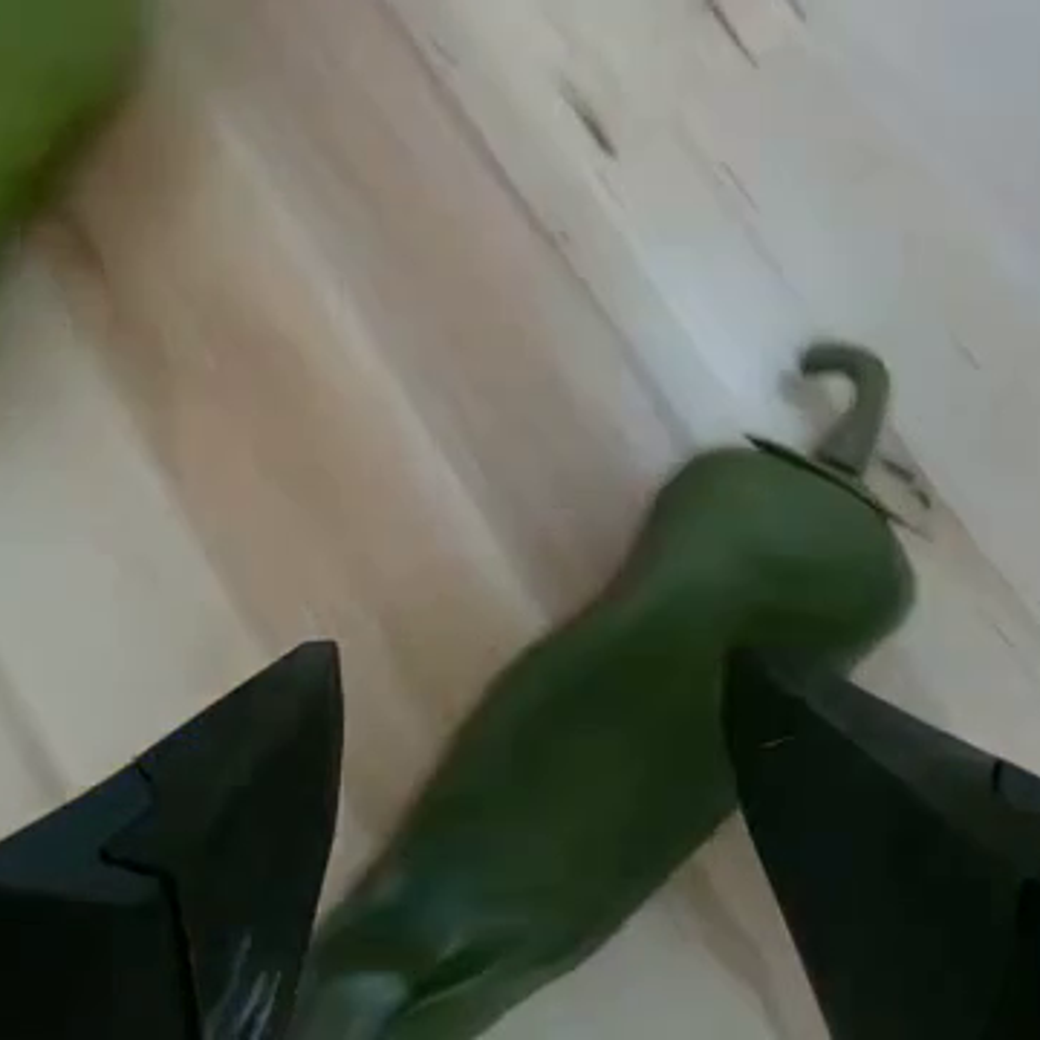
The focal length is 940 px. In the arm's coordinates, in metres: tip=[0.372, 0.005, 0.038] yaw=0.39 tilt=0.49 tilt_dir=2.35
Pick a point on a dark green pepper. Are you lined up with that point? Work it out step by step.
Dark green pepper: pixel (625, 735)
Spot straight below the gripper: (554, 675)
Gap right in the picture ≈ 0.010 m
Gap up in the picture ≈ -0.008 m
Picture right, in the arm's axes = (cos(yaw), sin(yaw)) = (cos(0.39), sin(0.39)) = (0.925, 0.380)
Picture up, in the arm's axes = (-sin(yaw), cos(yaw)) = (-0.380, 0.925)
Move = gap right × picture right + gap up × picture up = 0.010 × (0.925, 0.380) + (-0.008) × (-0.380, 0.925) = (0.012, -0.004) m
Target = tip + move = (0.372, 0.005) + (0.012, -0.004) = (0.384, 0.001) m
Distance to move = √(0.012² + (-0.004)²) = 0.013 m
Lined up (within 0.02 m)? 0.013 < 0.02, so yes
